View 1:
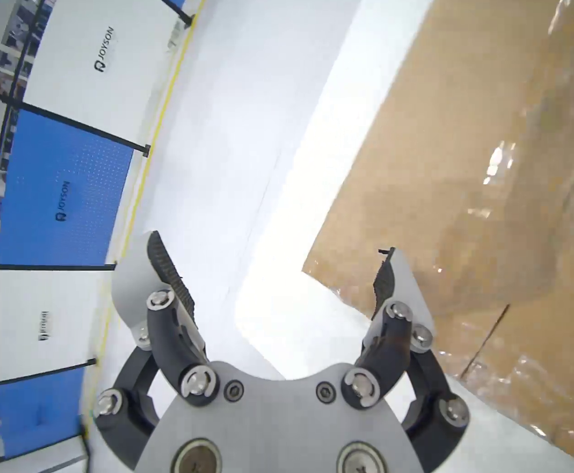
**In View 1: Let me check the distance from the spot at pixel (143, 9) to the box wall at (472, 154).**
Just about 2.89 meters.

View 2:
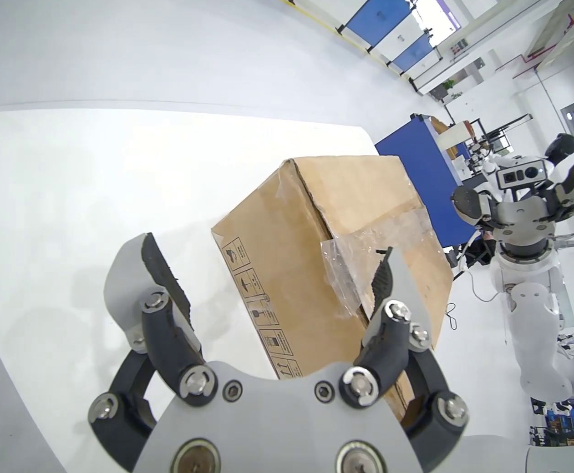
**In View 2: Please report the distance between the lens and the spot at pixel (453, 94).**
Close to 5.03 meters.

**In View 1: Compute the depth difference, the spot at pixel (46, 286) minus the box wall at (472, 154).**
Roughly 1.83 meters farther from the camera.

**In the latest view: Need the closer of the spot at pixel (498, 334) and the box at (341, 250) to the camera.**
It's the box at (341, 250).

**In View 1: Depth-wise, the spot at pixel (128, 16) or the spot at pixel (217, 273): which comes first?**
The nearer one is the spot at pixel (217, 273).

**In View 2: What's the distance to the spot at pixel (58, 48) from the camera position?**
The camera is 0.77 meters from the spot at pixel (58, 48).

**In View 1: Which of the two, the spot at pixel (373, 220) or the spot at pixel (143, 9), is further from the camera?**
It's the spot at pixel (143, 9).

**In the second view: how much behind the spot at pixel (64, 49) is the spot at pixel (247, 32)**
It's 0.97 meters deeper.

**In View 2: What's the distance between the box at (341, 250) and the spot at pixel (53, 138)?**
Looks like 0.30 meters.

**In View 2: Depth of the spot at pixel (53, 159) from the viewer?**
About 0.19 meters.

